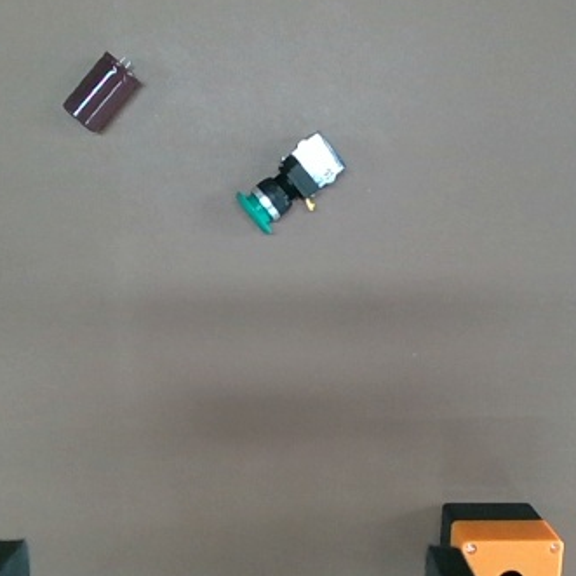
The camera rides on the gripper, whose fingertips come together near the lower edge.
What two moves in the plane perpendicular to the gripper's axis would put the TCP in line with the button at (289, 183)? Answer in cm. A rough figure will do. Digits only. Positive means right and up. [2, 12]
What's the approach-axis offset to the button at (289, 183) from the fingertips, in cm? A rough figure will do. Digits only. 34
